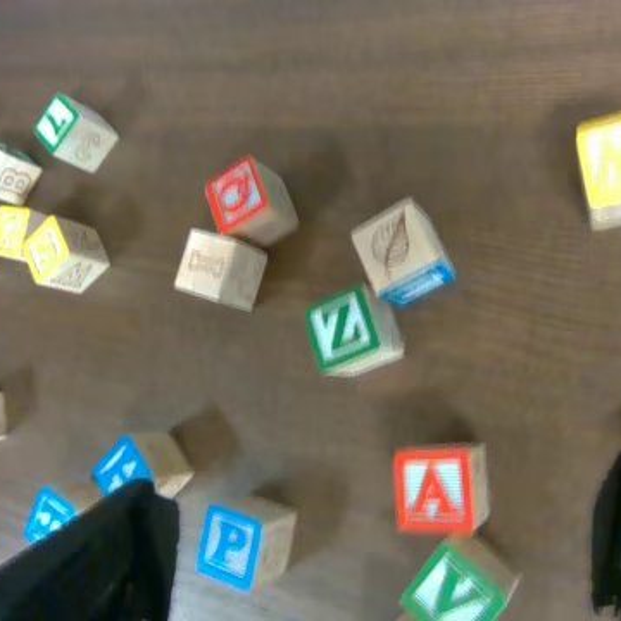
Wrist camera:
Query: Can you estimate how far the yellow cube at pixel [18, 223] is from the red-lettered cube at pixel [247, 192]?
Result: 16.6 cm
Query: Is the red-lettered cube at pixel [247, 192] small enough across to fit a 2 cm opening? (Y/N)
Result: N
Query: Say the depth of the red-lettered cube at pixel [247, 192].
Result: 27.1 cm
